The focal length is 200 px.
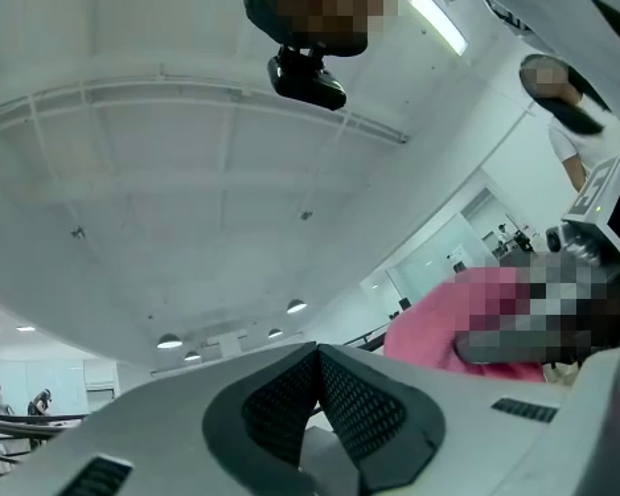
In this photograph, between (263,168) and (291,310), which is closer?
(263,168)

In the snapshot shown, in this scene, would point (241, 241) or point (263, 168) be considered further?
point (241, 241)

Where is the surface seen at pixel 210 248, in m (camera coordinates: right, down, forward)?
(-1.862, 0.005, 3.563)

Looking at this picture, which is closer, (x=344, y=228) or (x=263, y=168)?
(x=263, y=168)

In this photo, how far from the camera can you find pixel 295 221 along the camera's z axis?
3.906m

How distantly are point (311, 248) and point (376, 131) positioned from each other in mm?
2981

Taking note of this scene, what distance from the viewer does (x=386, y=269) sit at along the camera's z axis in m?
5.492

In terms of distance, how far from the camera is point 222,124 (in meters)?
1.960

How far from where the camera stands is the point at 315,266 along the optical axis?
5427mm

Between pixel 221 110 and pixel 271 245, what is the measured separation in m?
2.765

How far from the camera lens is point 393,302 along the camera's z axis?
5341 mm

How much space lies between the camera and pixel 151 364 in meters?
4.898

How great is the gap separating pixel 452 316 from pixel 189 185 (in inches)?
119.46

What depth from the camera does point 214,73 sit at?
1.332m

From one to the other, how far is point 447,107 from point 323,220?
304.9 cm

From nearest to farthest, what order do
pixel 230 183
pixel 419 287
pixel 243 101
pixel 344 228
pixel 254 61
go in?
1. pixel 254 61
2. pixel 243 101
3. pixel 230 183
4. pixel 344 228
5. pixel 419 287

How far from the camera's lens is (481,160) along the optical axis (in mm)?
2021

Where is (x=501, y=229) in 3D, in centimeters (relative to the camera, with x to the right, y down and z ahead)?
(464.9, -43.0, 365.3)

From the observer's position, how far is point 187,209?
2729mm

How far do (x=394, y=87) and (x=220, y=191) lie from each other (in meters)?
2.840

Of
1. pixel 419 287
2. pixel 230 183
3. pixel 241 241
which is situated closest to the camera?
pixel 230 183

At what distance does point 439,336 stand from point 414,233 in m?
3.441

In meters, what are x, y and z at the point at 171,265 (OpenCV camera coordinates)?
(-2.671, 0.339, 3.445)
